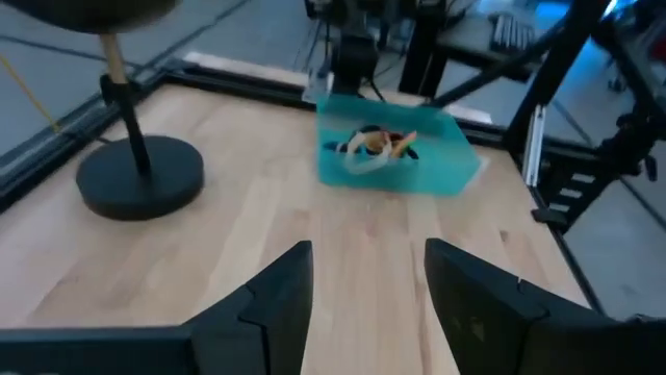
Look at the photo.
> Give the lateral move that would center the gripper on the translucent teal plastic bin at pixel x=438, y=175. In millimetres, please.
146 right
> Advance the TCP 260 millimeters along its approach direction: would it remain short of the translucent teal plastic bin at pixel x=438, y=175?
Yes.
